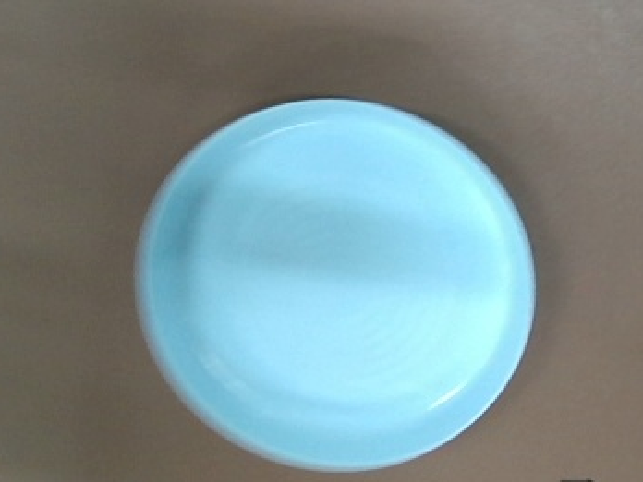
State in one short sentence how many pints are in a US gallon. There are eight pints in a US gallon.
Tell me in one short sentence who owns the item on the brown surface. I can't tell who owns it from the photo.
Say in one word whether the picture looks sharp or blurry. Blurry
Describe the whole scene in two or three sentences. A round, light blue dish with a raised rim sits on a plain brown surface, seen from above. It looks empty, with a soft shadow band across its middle and small shiny highlights near its edge.
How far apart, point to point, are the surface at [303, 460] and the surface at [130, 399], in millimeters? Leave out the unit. 96
